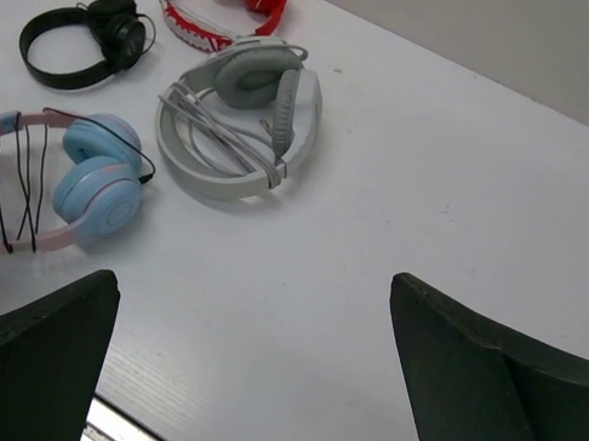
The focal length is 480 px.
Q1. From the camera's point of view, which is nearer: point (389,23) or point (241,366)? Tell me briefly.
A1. It's point (241,366).

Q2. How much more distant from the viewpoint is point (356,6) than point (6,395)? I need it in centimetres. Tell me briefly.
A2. Point (356,6) is farther by 70.9 centimeters.

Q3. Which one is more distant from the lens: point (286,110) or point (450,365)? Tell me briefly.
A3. The more distant is point (286,110).

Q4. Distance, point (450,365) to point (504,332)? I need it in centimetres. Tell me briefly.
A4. My estimate is 1.3 centimeters.

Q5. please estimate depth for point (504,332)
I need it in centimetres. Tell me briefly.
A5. 9.7 centimeters from the camera.

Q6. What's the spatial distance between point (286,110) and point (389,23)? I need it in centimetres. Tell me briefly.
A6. The distance is about 35.1 centimeters.

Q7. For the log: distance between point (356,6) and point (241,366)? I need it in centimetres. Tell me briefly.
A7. Roughly 61.5 centimeters in a straight line.

